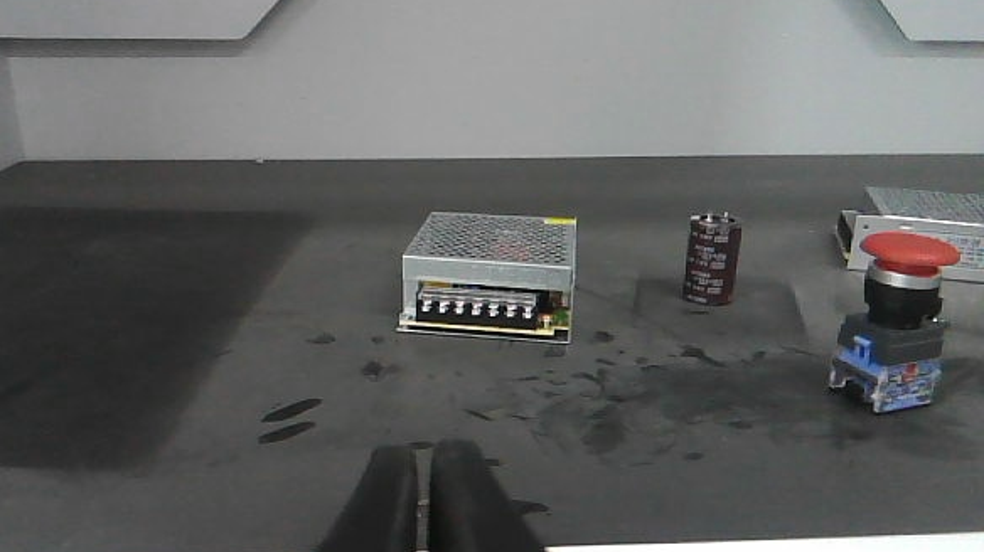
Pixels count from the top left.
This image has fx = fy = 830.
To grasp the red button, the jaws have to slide right.
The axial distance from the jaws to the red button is twenty-four centimetres.
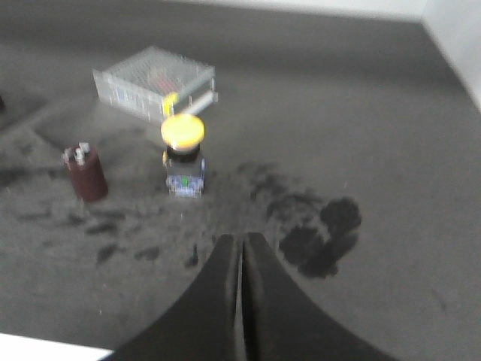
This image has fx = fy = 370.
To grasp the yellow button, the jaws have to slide left.
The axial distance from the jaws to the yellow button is twenty-three centimetres.
